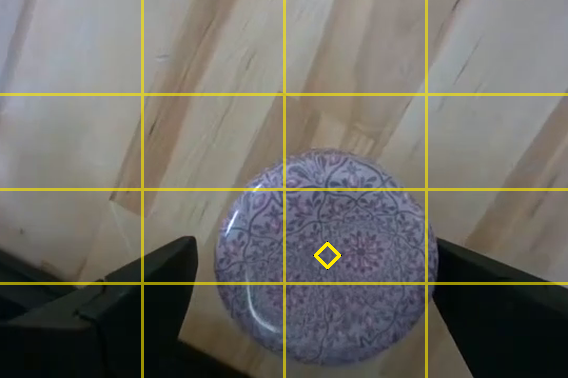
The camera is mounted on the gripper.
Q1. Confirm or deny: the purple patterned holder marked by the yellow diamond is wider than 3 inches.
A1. no

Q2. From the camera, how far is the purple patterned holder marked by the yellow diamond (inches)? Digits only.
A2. 3.6

